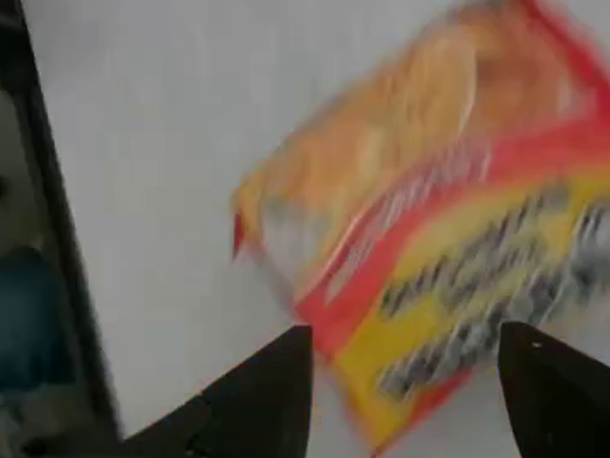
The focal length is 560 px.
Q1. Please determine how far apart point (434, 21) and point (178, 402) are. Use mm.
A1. Best guess: 187 mm.

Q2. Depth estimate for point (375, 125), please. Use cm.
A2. That's 18.5 cm.

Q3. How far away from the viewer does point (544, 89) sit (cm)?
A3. Roughly 17.4 cm.

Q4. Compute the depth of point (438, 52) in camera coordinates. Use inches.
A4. 7.3 in, roughly.

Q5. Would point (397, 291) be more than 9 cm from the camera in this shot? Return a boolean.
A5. True

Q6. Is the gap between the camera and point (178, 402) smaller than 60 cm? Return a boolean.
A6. True

